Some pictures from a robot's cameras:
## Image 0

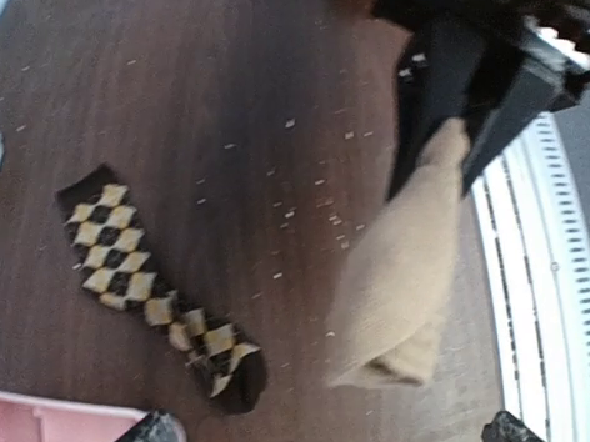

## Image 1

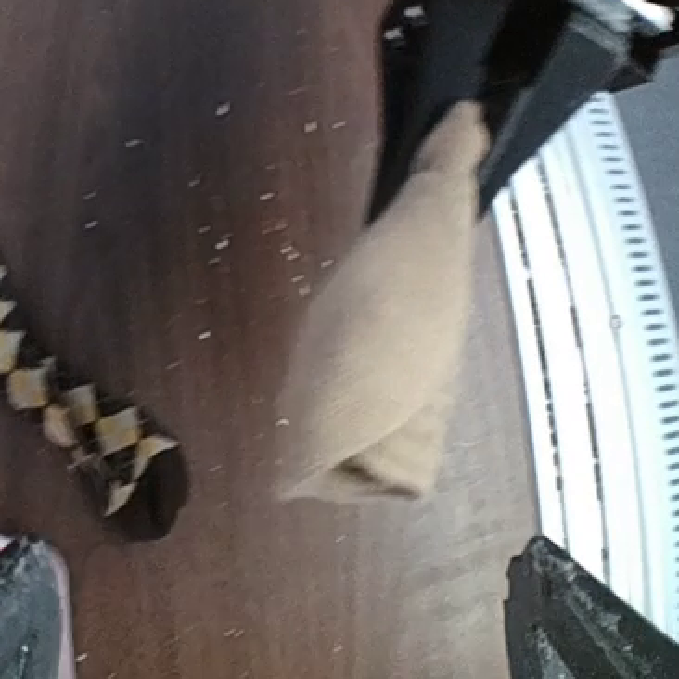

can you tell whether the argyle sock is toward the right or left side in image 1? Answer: left
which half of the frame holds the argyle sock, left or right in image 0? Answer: left
